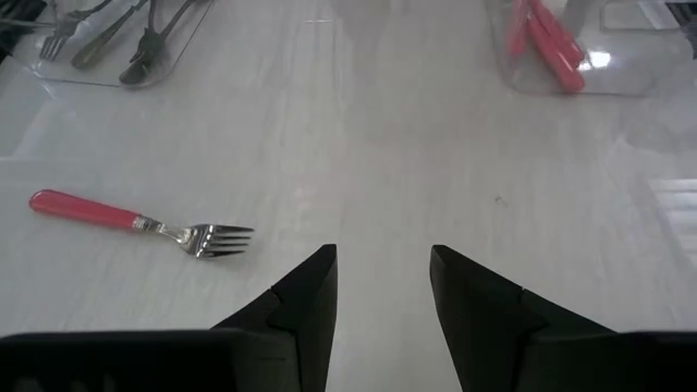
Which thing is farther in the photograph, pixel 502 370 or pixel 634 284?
pixel 634 284

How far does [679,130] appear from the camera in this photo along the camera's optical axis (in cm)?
22.9

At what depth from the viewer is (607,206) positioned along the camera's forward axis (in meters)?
0.206

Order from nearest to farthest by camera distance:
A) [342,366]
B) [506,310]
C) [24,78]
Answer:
[506,310], [342,366], [24,78]

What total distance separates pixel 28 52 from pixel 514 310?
36.5 centimetres

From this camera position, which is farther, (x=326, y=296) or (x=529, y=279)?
(x=529, y=279)

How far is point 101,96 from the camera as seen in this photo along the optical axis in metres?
0.259

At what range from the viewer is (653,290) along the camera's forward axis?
0.590 feet

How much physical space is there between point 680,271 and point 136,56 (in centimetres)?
38.8

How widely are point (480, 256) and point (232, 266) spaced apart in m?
0.137

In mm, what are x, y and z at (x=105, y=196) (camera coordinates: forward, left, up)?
(215, 152, 1)

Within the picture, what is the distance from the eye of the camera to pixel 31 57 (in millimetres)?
264

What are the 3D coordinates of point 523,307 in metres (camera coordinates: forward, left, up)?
(0.066, -0.033, -0.021)

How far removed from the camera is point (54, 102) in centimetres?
25.2

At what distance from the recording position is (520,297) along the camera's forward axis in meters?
0.071

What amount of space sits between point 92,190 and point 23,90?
10.6 centimetres

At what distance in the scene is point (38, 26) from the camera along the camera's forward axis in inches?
10.96
